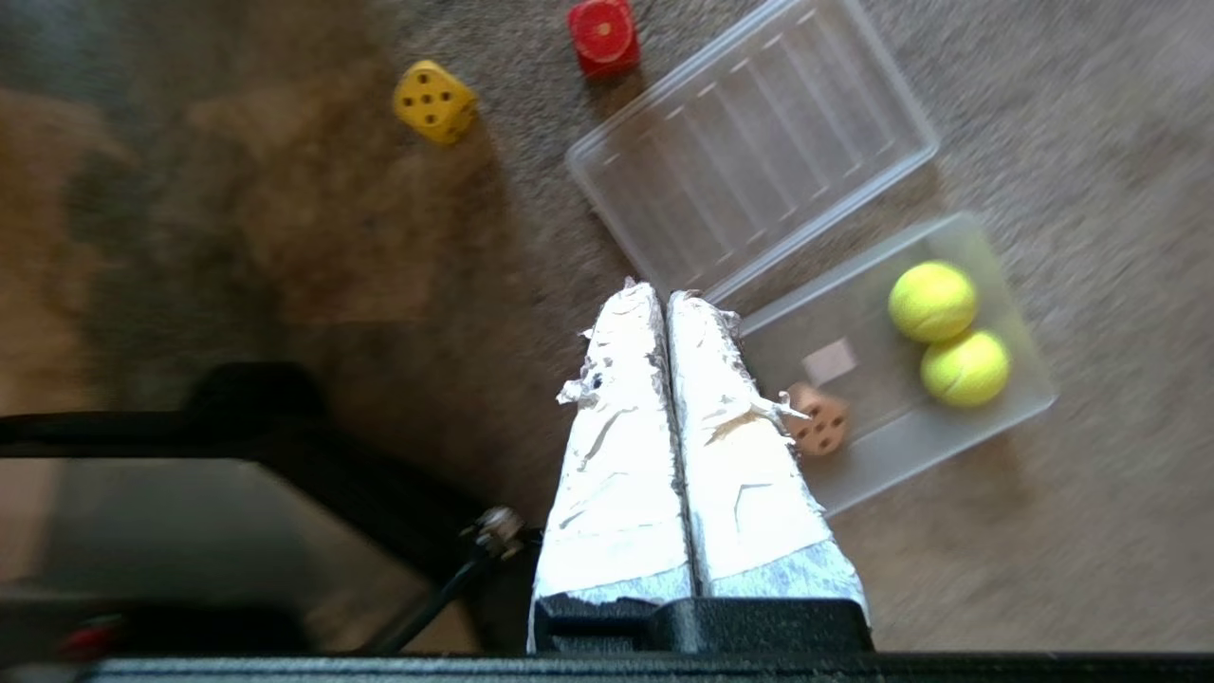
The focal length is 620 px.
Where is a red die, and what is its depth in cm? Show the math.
Position in the image: (617, 46)
Edges: (574, 44), (634, 29)
Apparent span = sqrt((634 - 574)^2 + (44 - 29)^2) = 62 px
Actual span ≈ 4.8 cm
Distance from the camera = focal length * actual span / apparent span = 620 * 4.8 / 62 = 48.0 cm
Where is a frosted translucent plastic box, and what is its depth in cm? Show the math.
Position in the image: (819, 333)
Edges: (847, 262), (945, 457)
Apparent span = sqrt((945 - 847)^2 + (457 - 262)^2) = 218 px
Actual span ≈ 18.5 cm
Distance from the camera = focal length * actual span / apparent span = 620 * 18.5 / 218 = 52.6 cm
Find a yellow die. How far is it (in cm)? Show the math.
Position in the image: (436, 101)
Edges: (415, 129), (453, 77)
Apparent span = sqrt((453 - 415)^2 + (129 - 77)^2) = 64 px
Actual span ≈ 5.2 cm
Distance from the camera = focal length * actual span / apparent span = 620 * 5.2 / 64 = 50.4 cm
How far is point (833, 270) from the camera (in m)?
0.546
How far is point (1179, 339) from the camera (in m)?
0.553
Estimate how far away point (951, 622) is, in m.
0.622
